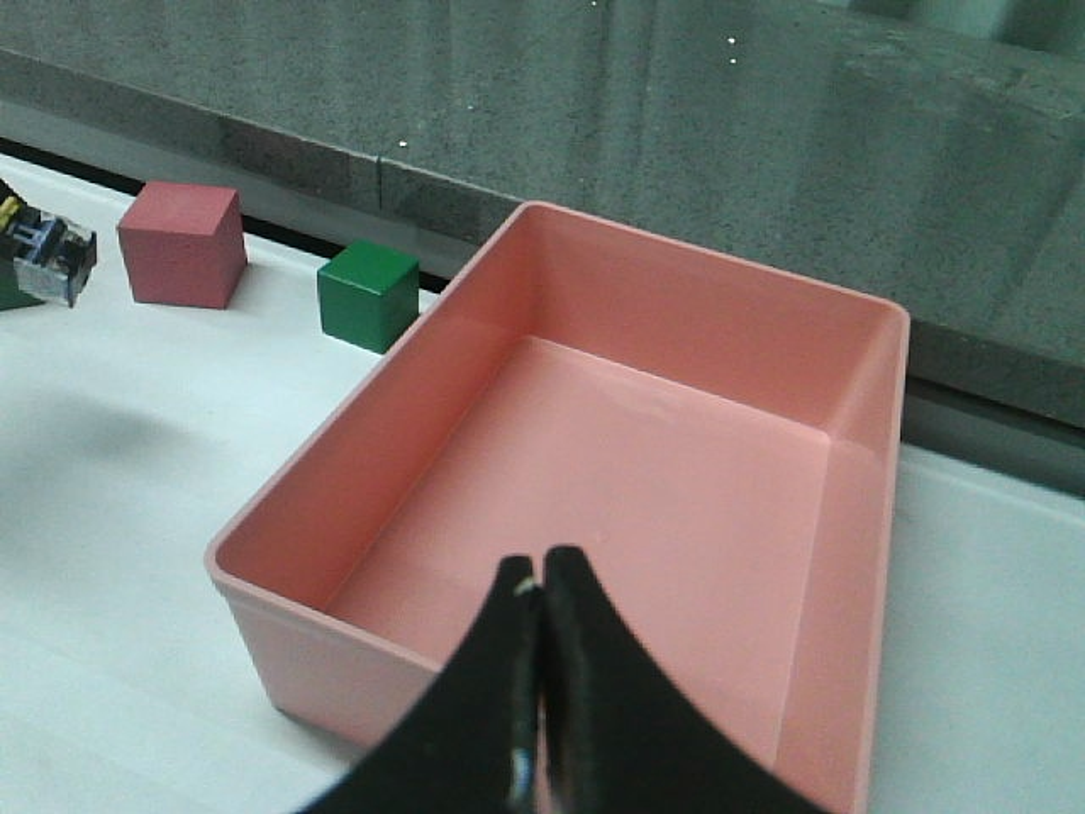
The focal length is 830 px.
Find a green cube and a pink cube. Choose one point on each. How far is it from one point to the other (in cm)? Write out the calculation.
Green cube: at (367, 287), depth: about 52.8 cm
Pink cube: at (182, 238), depth: about 53.6 cm
Gap in the image plane: about 12.3 cm
Depth gap = 53.6 - 52.8 = 0.8 cm
Total distance = sqrt(gap in the image plane^2 + depth gap^2) = sqrt(12.3^2 + 0.8^2) = 12.3 cm
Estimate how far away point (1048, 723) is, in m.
0.40
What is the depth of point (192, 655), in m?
0.38
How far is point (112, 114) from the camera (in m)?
0.62
